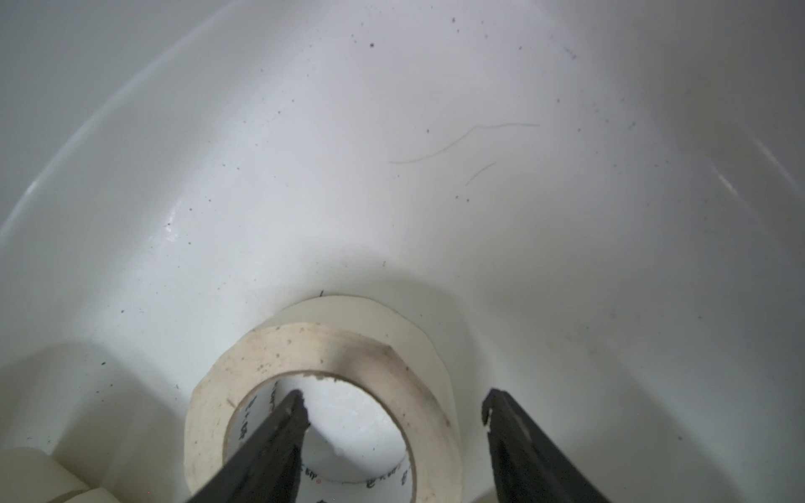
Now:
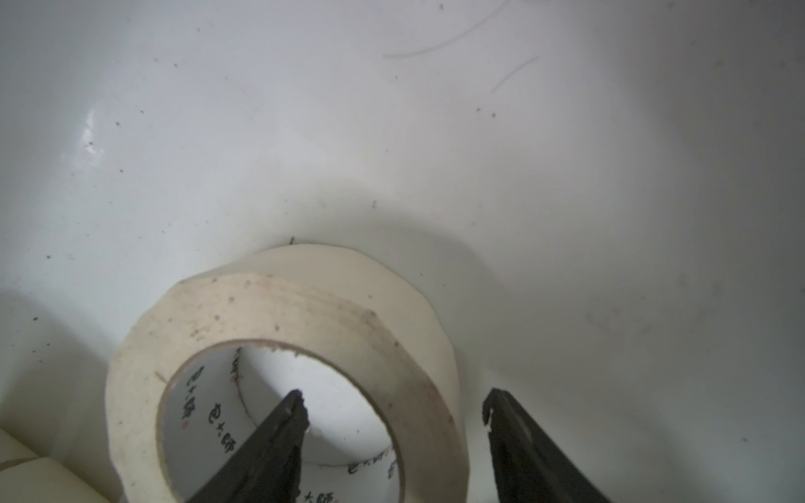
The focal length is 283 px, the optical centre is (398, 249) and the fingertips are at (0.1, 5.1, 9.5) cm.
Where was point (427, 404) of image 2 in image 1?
[430, 412]
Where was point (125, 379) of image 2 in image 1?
[203, 406]
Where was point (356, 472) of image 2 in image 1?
[373, 486]
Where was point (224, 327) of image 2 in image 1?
[283, 362]
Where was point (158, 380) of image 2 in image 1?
[229, 405]
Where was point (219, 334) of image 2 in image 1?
[278, 368]
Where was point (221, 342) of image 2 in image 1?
[279, 373]
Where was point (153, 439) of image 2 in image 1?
[220, 455]
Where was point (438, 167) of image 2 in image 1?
[430, 237]
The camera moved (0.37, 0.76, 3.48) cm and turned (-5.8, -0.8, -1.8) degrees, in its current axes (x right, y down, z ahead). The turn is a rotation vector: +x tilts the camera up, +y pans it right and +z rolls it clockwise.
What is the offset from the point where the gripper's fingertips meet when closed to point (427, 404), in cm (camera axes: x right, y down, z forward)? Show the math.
In image 1: (430, 412)
Lens distortion: small, but non-square pixels can throw off triangulation
Estimated depth ≈ 7.0 cm
Right of the camera ≈ 0.7 cm
Down from the camera ≈ 3.6 cm
From the fingertips = (right, down, depth) - fingertips = (0.7, 3.6, 7.0) - (0.1, 5.1, 9.5) = (0.6, -1.5, -2.5) cm
Between the fingers? no
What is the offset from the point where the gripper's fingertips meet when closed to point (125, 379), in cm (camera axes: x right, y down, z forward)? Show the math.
In image 1: (203, 406)
Lens distortion: small
With the camera's turn undone = (203, 406) rotated by (5.8, 0.8, 1.8) degrees = (214, 364)
Disparity in x = 214 - 125 = 89 px
Pixels from centre = 214 - 398 = -184 px
Depth = (focal length · move right - pixels from centre · move ahead) / disparity = (283 · 0.37 - (-184) · 3.48) / 89 = (104.71 - (-640.32)) / 89 = 745.03 / 89 = 8.4 cm
Right of the camera ≈ -8.1 cm
Down from the camera ≈ 3.6 cm
From the fingertips = (right, down, depth) - fingertips = (-8.1, 3.6, 8.4) - (0.1, 5.1, 9.5) = (-8.2, -1.5, -1.1) cm
Between the fingers? no
